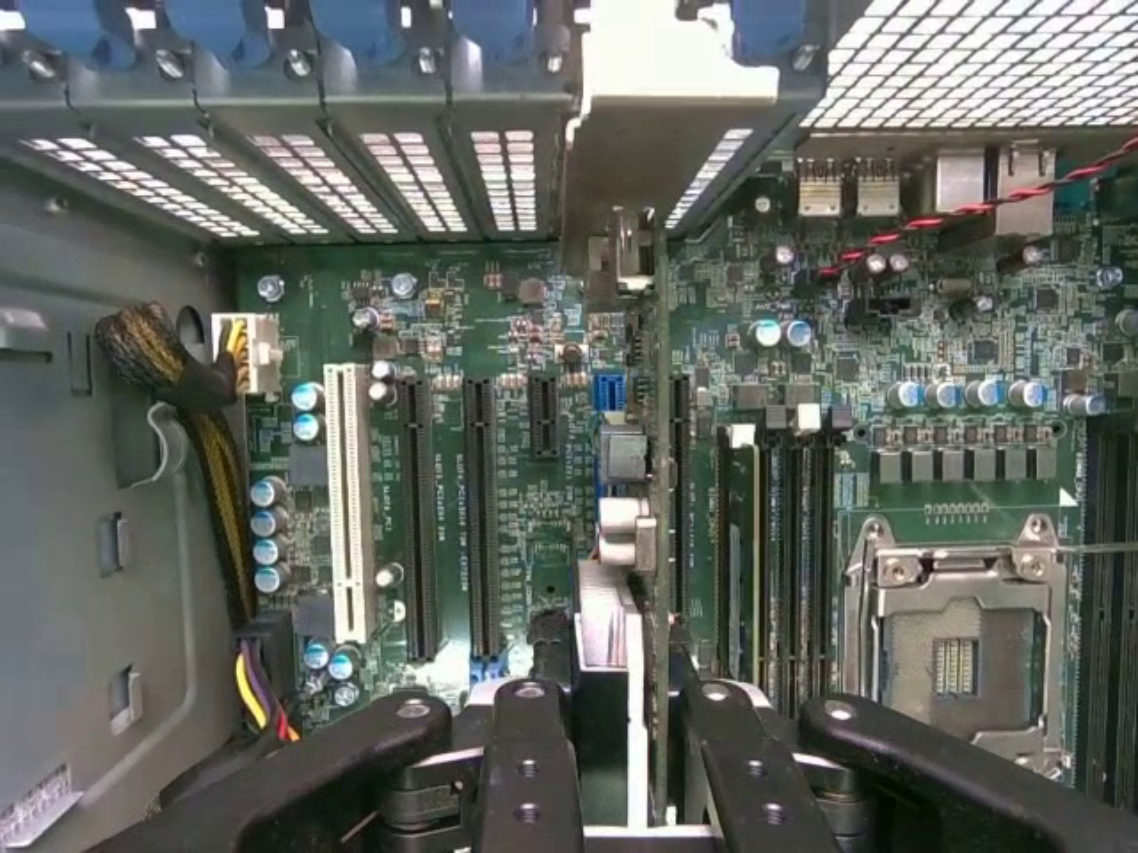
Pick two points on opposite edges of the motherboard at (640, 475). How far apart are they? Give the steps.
True size ≈ 28.4 cm
Edges: (249, 465), (1118, 489)
Size in the image = √((1118 − 249)² + (489 − 465)²) = 869 px
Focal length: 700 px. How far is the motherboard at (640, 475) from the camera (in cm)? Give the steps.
Distance = focal length × true size / size in the image = 700 × 28.4 / 869 = 22.9 cm
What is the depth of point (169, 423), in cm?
17.8
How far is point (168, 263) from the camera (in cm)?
18.9
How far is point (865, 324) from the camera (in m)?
0.23
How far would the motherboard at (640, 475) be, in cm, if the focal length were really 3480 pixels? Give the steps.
Distance = focal length × true size / size in the image = 3480 × 28.4 / 869 = 113.7 cm
